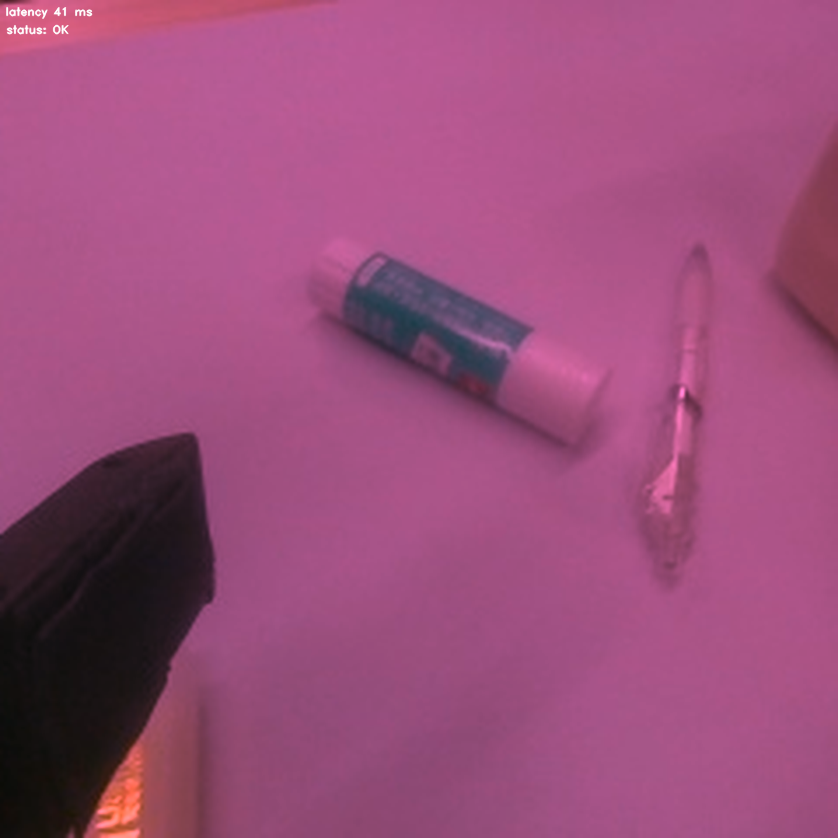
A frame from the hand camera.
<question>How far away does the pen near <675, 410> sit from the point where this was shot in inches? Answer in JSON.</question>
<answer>{"value_in": 9.1}</answer>
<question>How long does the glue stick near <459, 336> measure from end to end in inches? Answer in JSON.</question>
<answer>{"value_in": 3.8}</answer>
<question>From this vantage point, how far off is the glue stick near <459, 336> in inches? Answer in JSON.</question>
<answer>{"value_in": 8.7}</answer>
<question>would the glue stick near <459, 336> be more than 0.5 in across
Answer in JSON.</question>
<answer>{"value": true}</answer>
